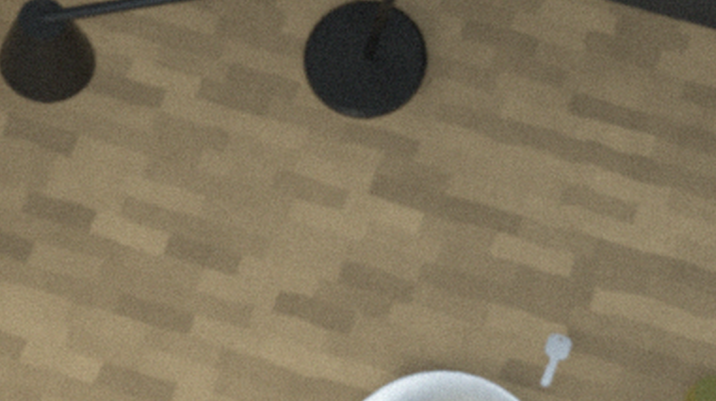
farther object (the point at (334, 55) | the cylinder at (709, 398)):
the point at (334, 55)
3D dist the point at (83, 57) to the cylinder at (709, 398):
0.66m
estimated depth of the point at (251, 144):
1.40m
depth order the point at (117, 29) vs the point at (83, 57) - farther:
the point at (117, 29)
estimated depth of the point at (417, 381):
1.30m
